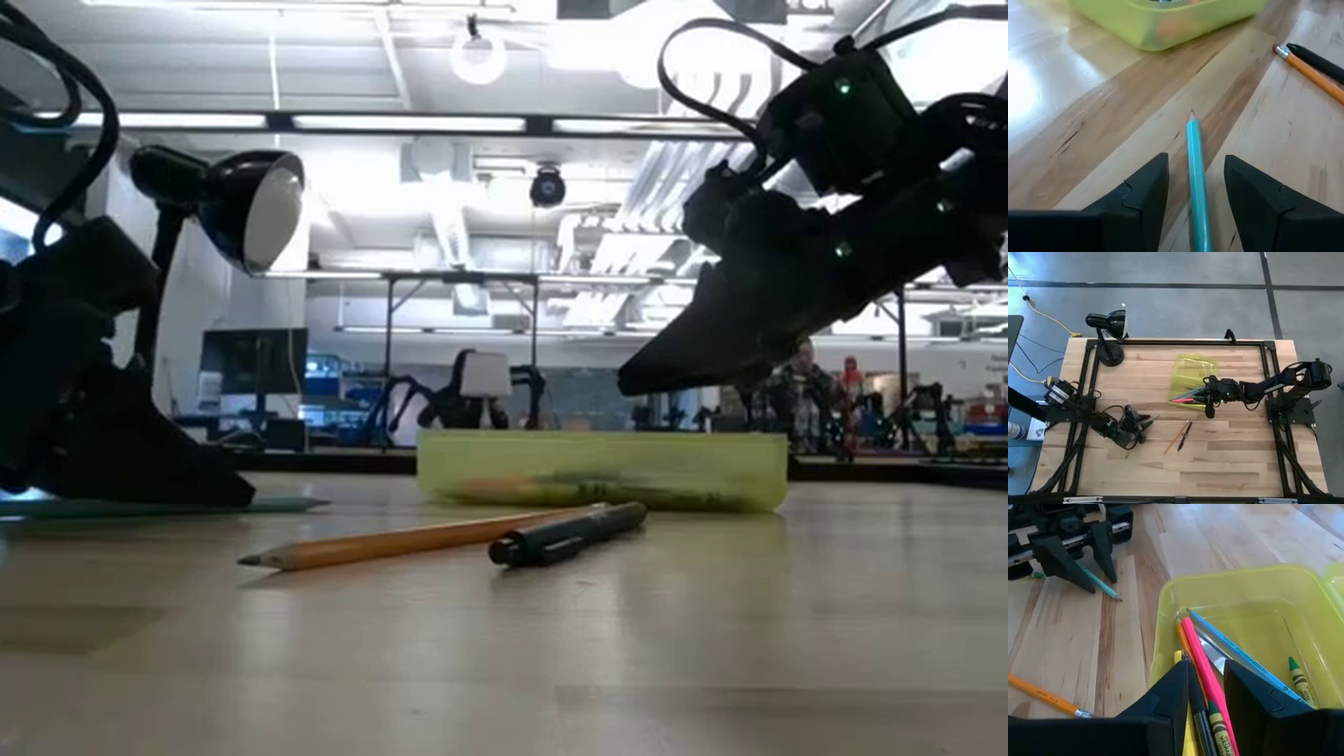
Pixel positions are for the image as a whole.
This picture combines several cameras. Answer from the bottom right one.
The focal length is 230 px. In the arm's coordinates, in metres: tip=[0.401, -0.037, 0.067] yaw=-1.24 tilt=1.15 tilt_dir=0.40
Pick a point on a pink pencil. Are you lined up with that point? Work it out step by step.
Pink pencil: at (1201, 661)
Where the gripper would land if it went straight down: (1213, 718)
Error right in the image ≈ -0.005 m
Error up in the image ≈ 0.045 m
Image right, in the arm's axes = (cos(yaw), sin(yaw)) = (cos(-1.24), sin(-1.24)) = (0.325, -0.946)
Image up, in the arm's axes = (-sin(yaw), cos(yaw)) = (0.946, 0.325)
Move = error right × image right + error up × image up = -0.005 × (0.325, -0.946) + 0.045 × (0.946, 0.325) = (0.041, 0.019) m
New position = tip + move = (0.401, -0.037) + (0.041, 0.019) = (0.442, -0.018) m
Distance to move = √(0.041² + 0.019²) = 0.045 m
Lined up (within 0.02 m)? 0.045 ≥ 0.02, so no
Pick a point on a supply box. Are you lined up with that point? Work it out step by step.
Supply box: at (1249, 581)
Where the gripper would land if it went straight down: (1213, 718)
Error right in the image ≈ 0.048 m
Error up in the image ≈ 0.124 m
Image right, in the arm's axes = (cos(yaw), sin(yaw)) = (cos(-1.24), sin(-1.24)) = (0.325, -0.946)
Image up, in the arm's axes = (-sin(yaw), cos(yaw)) = (0.946, 0.325)
Move = error right × image right + error up × image up = 0.048 × (0.325, -0.946) + 0.124 × (0.946, 0.325) = (0.133, -0.005) m
New position = tip + move = (0.401, -0.037) + (0.133, -0.005) = (0.534, -0.042) m
Distance to move = √(0.133² + (-0.005)²) = 0.133 m
Lined up (within 0.02 m)? 0.133 ≥ 0.02, so no
